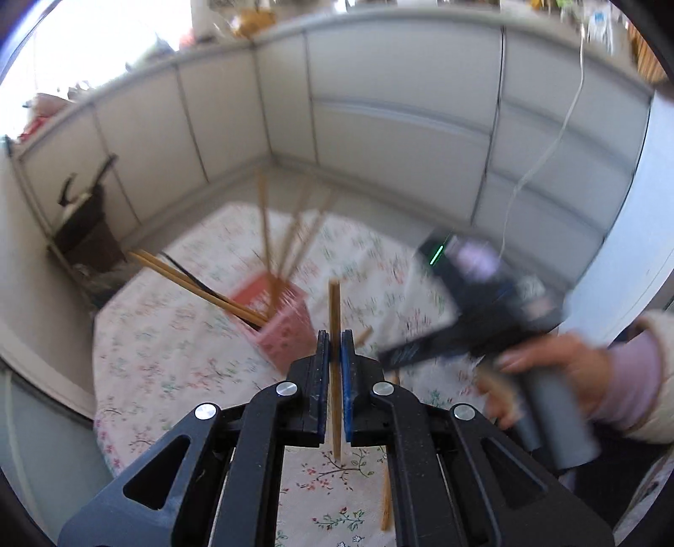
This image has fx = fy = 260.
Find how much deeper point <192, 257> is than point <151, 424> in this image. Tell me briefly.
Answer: by 217 millimetres
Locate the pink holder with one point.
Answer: <278, 324>
